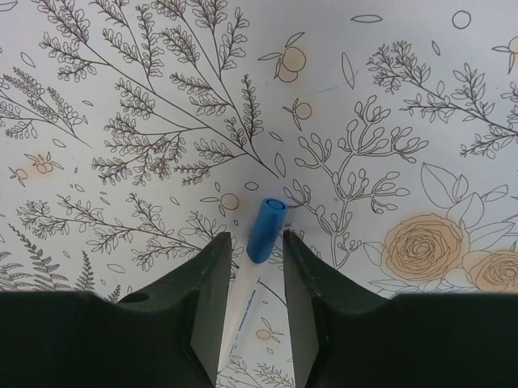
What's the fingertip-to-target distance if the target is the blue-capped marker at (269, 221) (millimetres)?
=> It measures 10 mm.
